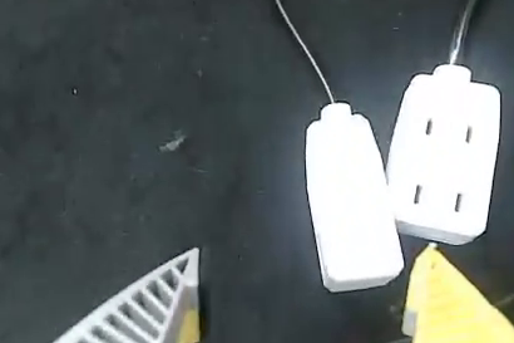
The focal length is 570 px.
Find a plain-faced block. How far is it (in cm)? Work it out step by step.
Location: (349, 204)
Opposite edges: (332, 103), (365, 288)
Apparent size = √((365 - 332)² + (288 - 103)²) = 188 px
True size ≈ 5.4 cm
Distance from the camera = focal length × true size / apparent size = 570 × 5.4 / 188 = 16.4 cm
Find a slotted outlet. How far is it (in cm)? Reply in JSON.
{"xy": [446, 172], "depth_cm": 16.3}
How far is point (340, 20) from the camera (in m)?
0.197
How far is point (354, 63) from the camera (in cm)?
19.3
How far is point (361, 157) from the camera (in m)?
0.158
